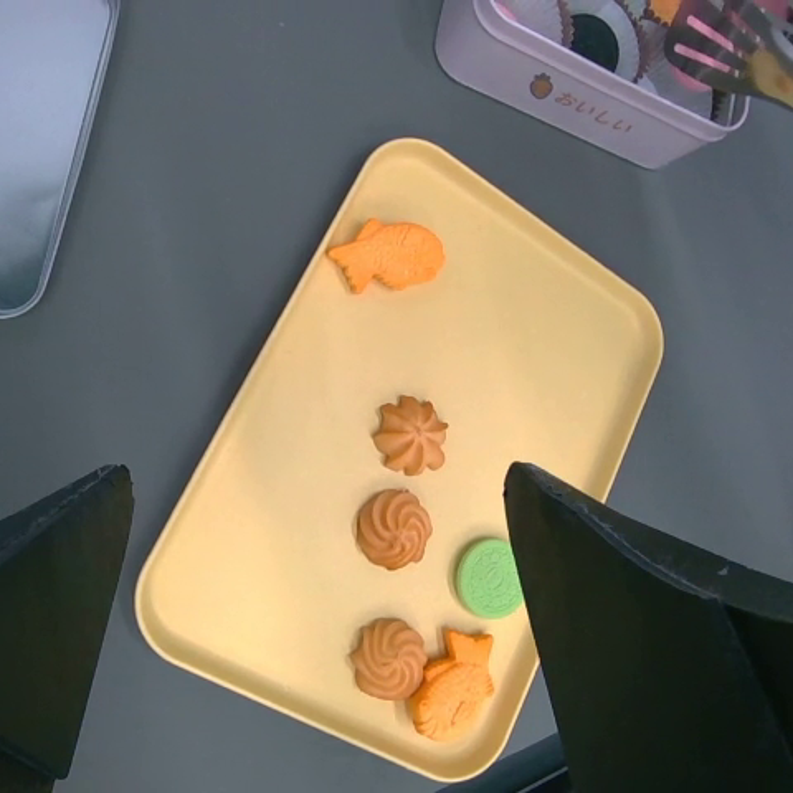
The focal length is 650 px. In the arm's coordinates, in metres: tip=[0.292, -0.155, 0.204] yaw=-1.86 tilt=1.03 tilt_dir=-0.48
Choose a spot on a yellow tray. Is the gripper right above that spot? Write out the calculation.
Yellow tray: at (532, 351)
Going straight down, the gripper lands at: (212, 481)
Error right in the image ≈ 0.188 m
Error up in the image ≈ 0.077 m
Image right, in the arm's axes = (cos(yaw), sin(yaw)) = (cos(-1.86), sin(-1.86)) = (-0.285, -0.958)
Image up, in the arm's axes = (-sin(yaw), cos(yaw)) = (0.958, -0.285)
Move = error right · image right + error up · image up = 0.188 · (-0.285, -0.958) + 0.077 · (0.958, -0.285) = (0.020, -0.202) m
Goal = tip + move = (0.292, -0.155) + (0.020, -0.202) = (0.312, -0.357) m
Length of the move = √(0.020² + (-0.202)²) = 0.203 m
Lined up (within 0.02 m)? 0.203 ≥ 0.02, so no
